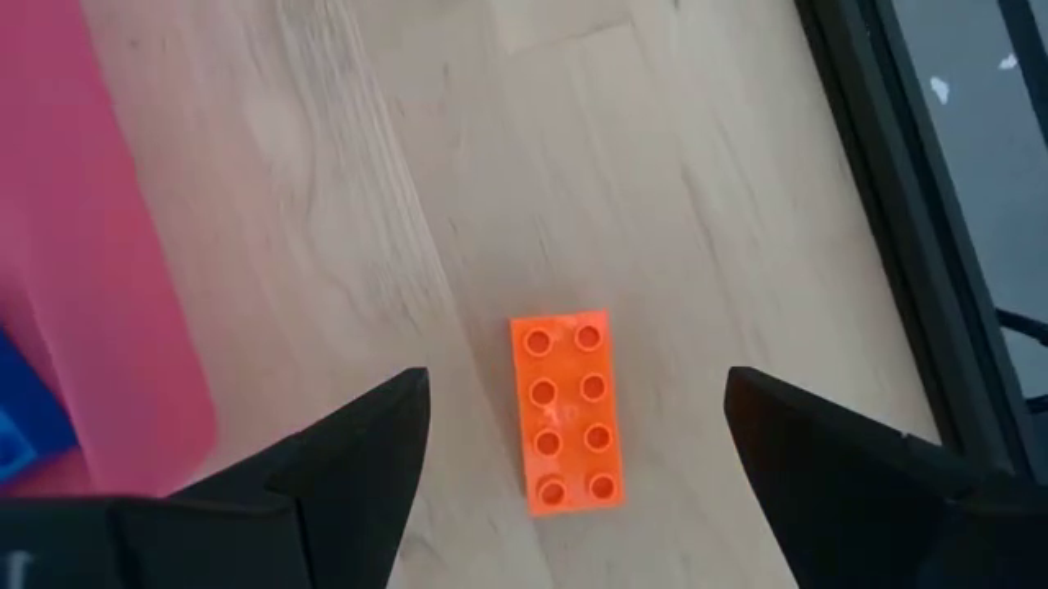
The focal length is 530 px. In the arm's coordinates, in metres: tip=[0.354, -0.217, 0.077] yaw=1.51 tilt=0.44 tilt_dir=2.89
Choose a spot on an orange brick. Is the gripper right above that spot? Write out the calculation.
Orange brick: pixel (565, 413)
Going straight down, the gripper lands at: (545, 369)
Offset right in the picture: about 0.007 m
Offset up in the picture: about -0.014 m
Picture right, in the arm's axes = (cos(yaw), sin(yaw)) = (cos(1.51), sin(1.51)) = (0.061, 0.998)
Picture up, in the arm's axes = (-sin(yaw), cos(yaw)) = (-0.998, 0.061)
Move = offset right * picture right + offset up * picture up = 0.007 * (0.061, 0.998) + (-0.014) * (-0.998, 0.061) = (0.014, 0.006) m
New position = tip + move = (0.354, -0.217) + (0.014, 0.006) = (0.368, -0.211) m
Length of the move = sqrt(0.014^2 + 0.006^2) = 0.015 m
Lined up (within 0.02 m)? 0.015 < 0.02, so yes
